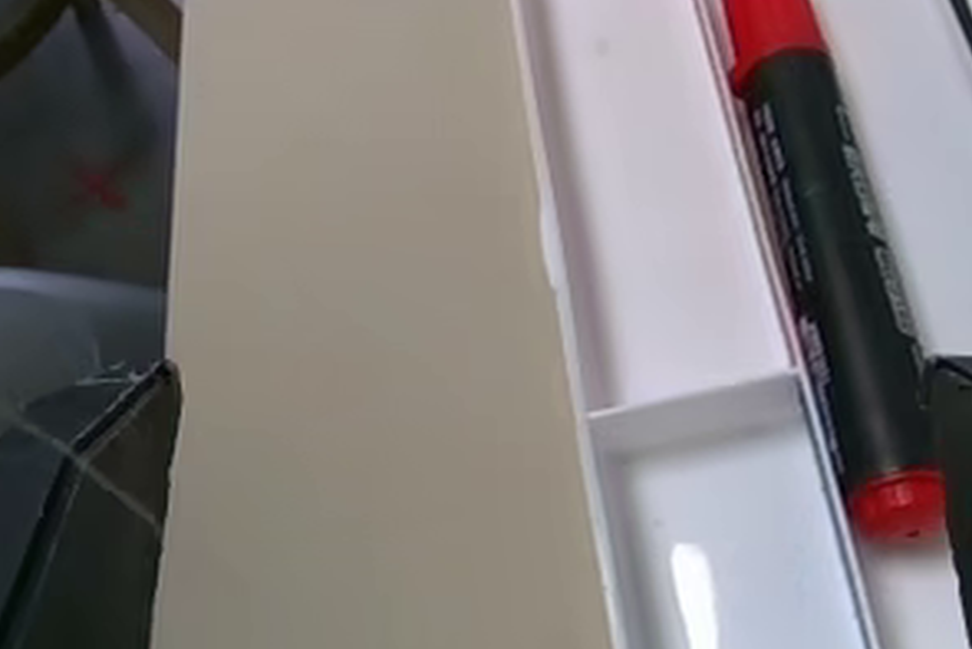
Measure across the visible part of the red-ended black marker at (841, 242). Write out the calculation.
Actual span ≈ 1.7 cm
Edge pixels: (781, 259), (882, 231)
Span in pixels = √((882 − 781)² + (259 − 231)²) = 105 px
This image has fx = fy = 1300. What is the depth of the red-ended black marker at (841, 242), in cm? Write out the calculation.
Distance from the camera = focal length × actual span / span in pixels = 1300 × 1.7 / 105 = 21.0 cm
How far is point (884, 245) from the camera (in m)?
0.222
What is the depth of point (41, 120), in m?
1.450
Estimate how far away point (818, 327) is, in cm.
21.4
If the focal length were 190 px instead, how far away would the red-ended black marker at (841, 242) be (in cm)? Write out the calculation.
Distance from the camera = focal length × actual span / span in pixels = 190 × 1.7 / 105 = 3.1 cm
